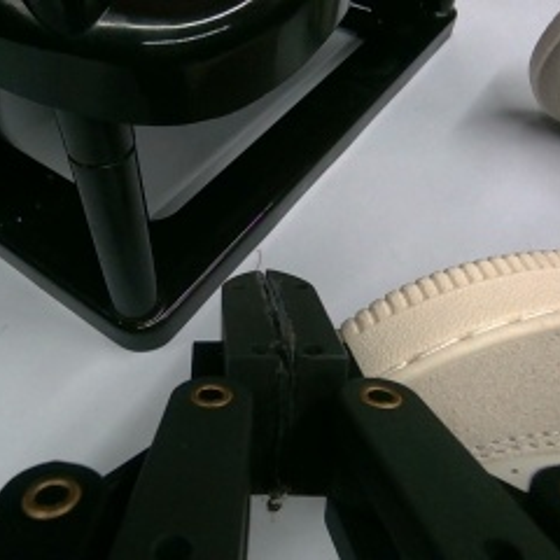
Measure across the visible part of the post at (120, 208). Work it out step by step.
True span ≈ 1.5 cm
Opposite edges: (87, 218), (143, 202)
Apparent span = √((143 − 87)² + (218 − 202)²) = 58 px
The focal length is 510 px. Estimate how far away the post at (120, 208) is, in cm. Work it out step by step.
Depth = focal length × true span ÷ apparent span = 510 × 1.5 ÷ 58 = 13.2 cm
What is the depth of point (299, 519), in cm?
13.7
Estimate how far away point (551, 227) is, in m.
0.20
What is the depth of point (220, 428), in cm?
6.6
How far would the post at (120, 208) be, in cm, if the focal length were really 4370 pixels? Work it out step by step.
Depth = focal length × true span ÷ apparent span = 4370 × 1.5 ÷ 58 = 113.0 cm
